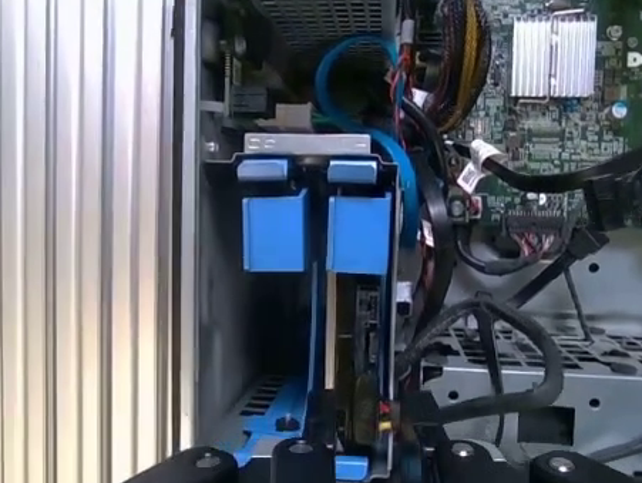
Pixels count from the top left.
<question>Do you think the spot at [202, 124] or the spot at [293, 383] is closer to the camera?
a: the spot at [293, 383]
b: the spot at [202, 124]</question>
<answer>b</answer>
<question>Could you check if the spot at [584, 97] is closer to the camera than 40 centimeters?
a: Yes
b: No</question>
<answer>a</answer>
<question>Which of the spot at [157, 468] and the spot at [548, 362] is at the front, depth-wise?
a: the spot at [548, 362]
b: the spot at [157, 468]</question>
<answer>b</answer>
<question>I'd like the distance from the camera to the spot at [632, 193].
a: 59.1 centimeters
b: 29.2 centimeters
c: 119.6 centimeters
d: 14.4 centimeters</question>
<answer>d</answer>
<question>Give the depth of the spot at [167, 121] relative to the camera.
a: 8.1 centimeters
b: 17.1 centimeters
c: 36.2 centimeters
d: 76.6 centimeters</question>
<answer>c</answer>
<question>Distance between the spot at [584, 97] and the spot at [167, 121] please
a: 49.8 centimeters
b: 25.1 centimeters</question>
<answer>b</answer>
